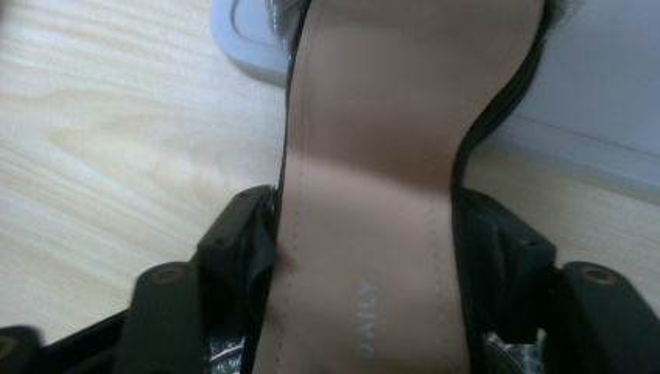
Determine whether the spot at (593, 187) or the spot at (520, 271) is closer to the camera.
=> That would be the spot at (520, 271).
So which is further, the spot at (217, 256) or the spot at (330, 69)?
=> The more distant is the spot at (330, 69).
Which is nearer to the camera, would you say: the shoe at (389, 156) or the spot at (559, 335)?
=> That would be the spot at (559, 335).
